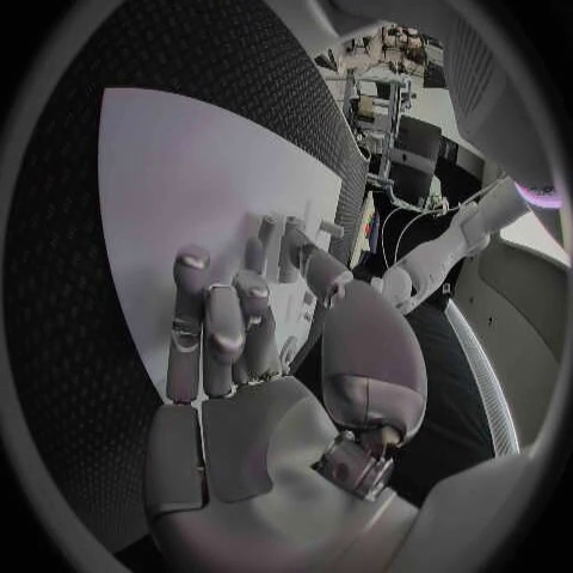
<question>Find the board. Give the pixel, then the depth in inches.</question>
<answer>(167, 190), 3.0 inches</answer>
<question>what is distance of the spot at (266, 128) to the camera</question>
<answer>4.8 inches.</answer>
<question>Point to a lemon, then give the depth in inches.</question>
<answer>I don't see any lemon in this image.</answer>
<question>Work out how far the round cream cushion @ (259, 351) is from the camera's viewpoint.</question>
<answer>I can't answer that: there isn't a round cream cushion in the photo.</answer>
